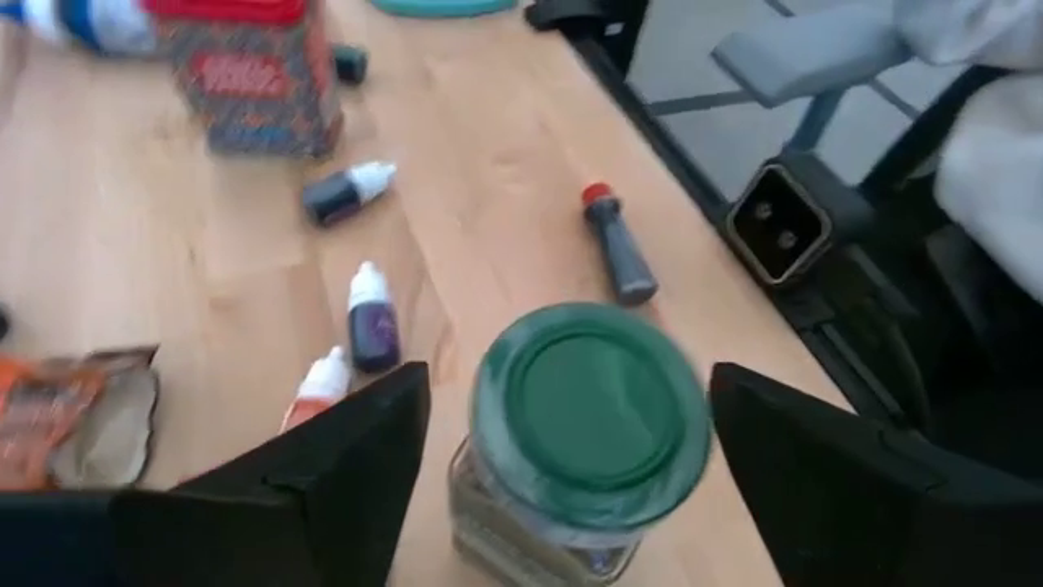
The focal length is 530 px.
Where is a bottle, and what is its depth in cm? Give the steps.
Position in the image: (370, 310)
Edges: (348, 320), (395, 313)
Apparent size = sqrt((395 - 348)^2 + (320 - 313)^2) = 48 px
Actual size: about 1.8 cm
Depth = focal length * actual size / apparent size = 530 * 1.8 / 48 = 19.9 cm
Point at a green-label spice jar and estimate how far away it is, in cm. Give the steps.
Position in the image: (577, 465)
Edges: (472, 420), (694, 483)
Apparent size = sqrt((694 - 472)^2 + (483 - 420)^2) = 231 px
Actual size: about 4.0 cm
Depth = focal length * actual size / apparent size = 530 * 4.0 / 231 = 9.2 cm
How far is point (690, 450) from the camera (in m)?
0.09
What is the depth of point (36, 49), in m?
0.31
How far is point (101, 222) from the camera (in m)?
0.24
